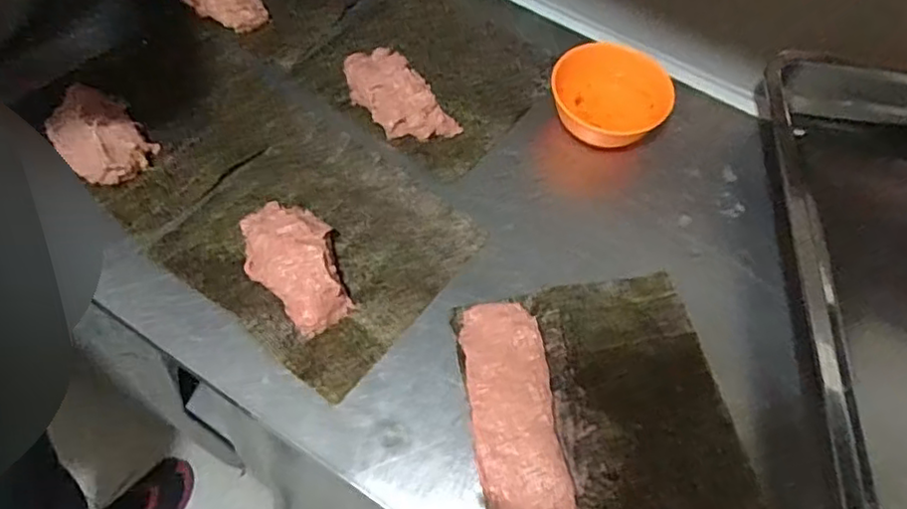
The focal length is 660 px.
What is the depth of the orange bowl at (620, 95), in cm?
58.6
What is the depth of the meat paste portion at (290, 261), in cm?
50.4
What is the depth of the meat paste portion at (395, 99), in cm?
59.1
